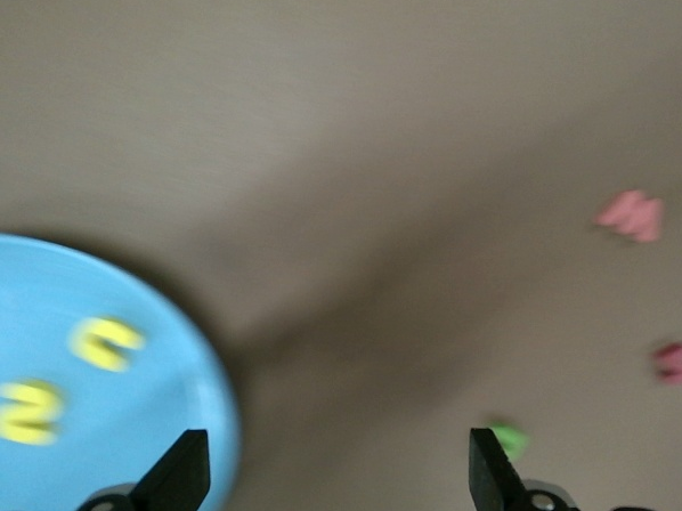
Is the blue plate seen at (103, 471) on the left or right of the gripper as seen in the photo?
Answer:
Left.
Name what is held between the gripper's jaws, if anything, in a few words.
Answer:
Nothing is held
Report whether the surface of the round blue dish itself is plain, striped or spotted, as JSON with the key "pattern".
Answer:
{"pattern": "plain"}
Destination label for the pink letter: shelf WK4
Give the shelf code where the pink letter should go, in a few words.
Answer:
Shelf WK4
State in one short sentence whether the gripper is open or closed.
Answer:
The gripper is open.
